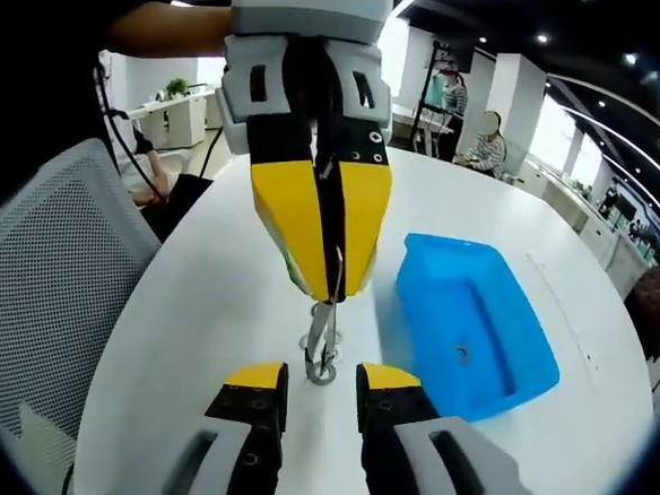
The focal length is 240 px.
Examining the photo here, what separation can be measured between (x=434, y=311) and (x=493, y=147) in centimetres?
241.4

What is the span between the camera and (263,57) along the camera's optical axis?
80mm

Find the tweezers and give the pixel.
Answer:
[323, 320]

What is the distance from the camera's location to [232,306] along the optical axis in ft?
0.613

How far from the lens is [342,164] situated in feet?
0.264

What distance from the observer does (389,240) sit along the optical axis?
0.964ft

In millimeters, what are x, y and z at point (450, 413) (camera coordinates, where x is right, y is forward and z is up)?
(73, 103, -97)

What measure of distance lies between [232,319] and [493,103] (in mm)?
4686

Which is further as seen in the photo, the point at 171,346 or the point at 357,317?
the point at 357,317

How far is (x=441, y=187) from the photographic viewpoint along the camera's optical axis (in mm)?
481

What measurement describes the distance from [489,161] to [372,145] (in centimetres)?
241.3

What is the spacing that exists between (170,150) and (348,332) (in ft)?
11.815

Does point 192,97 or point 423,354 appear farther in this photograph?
point 192,97

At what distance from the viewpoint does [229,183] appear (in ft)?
1.173

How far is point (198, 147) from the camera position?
265.2 centimetres

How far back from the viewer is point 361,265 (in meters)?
0.079

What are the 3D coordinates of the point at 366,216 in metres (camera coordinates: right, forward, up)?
(0.012, 0.080, 0.011)

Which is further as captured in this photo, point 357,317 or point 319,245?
point 357,317
